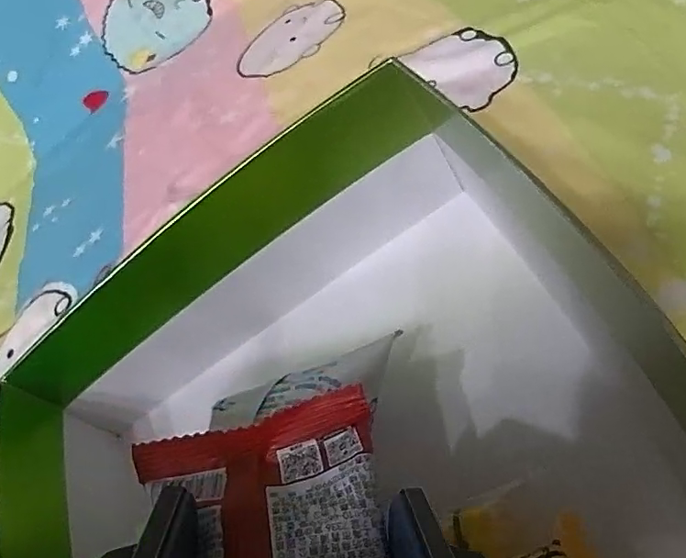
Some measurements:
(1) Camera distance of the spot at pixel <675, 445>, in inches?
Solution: ~5.4 in.
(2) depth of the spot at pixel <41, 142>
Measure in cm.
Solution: ~47.8 cm.
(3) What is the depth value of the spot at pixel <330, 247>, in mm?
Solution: ~216 mm.
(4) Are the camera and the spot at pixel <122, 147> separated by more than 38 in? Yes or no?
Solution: No.
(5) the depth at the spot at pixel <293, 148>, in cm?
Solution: ~18.4 cm.
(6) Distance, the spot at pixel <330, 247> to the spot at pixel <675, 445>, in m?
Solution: ~0.140 m.
